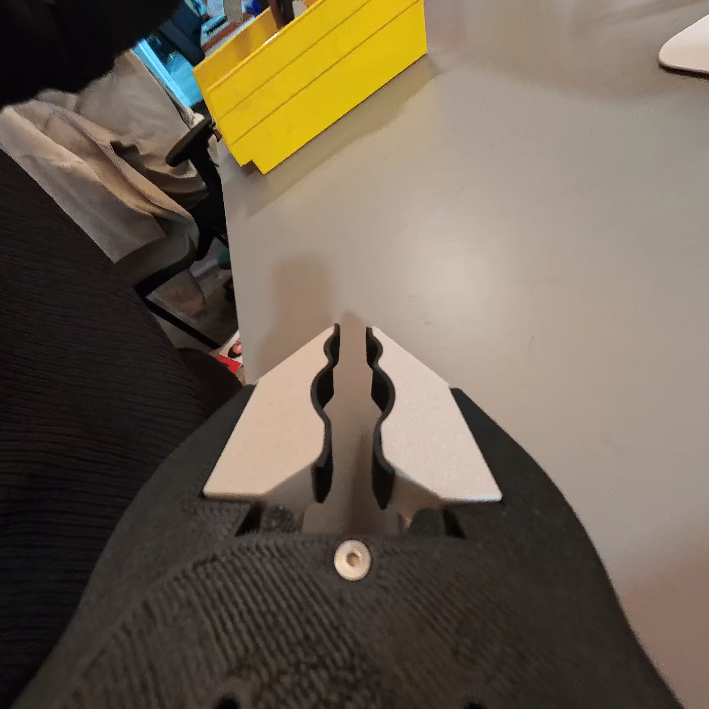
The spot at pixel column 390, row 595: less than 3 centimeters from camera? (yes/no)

No.

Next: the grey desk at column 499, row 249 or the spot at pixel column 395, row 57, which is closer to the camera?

The nearer one is the grey desk at column 499, row 249.

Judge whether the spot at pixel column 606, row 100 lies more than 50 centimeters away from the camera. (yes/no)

No.

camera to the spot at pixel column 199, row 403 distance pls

About 25.9 centimeters from the camera.

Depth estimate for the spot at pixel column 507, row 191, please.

About 21.9 centimeters.

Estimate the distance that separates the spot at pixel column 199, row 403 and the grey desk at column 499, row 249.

Looks like 26.4 centimeters.

